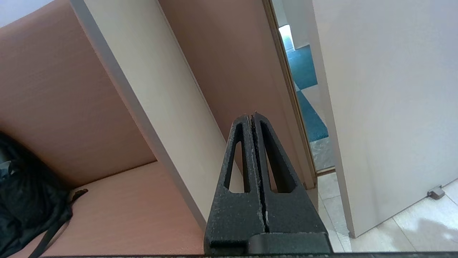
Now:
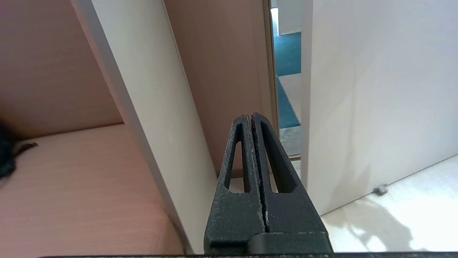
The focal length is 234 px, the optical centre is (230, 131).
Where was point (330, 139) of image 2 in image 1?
[363, 146]
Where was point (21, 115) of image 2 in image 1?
[73, 165]
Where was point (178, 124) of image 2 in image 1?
[207, 153]
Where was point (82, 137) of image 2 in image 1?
[124, 178]
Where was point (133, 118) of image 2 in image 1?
[164, 155]
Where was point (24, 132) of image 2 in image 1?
[76, 180]
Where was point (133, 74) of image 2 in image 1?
[160, 116]
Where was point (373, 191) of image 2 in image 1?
[427, 195]
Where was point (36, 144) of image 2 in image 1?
[87, 190]
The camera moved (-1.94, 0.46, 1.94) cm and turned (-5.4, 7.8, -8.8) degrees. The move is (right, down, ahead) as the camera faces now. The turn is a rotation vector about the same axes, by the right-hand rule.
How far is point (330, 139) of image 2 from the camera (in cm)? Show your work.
Same point in image 1: (363, 146)
Lens distortion: small
Without the rotation = (363, 146) rotated by (5.4, -7.8, 8.8) degrees = (321, 140)
Disparity in x = 321 - 330 = -9 px, too small to triangulate
Depth ≈ 75.5 cm
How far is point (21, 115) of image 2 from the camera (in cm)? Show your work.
Same point in image 1: (73, 165)
Lens distortion: small
Without the rotation = (73, 165) rotated by (5.4, -7.8, 8.8) degrees = (21, 116)
Disparity in y = 116 - 115 = 1 px, too small to triangulate
Depth ≈ 89.7 cm
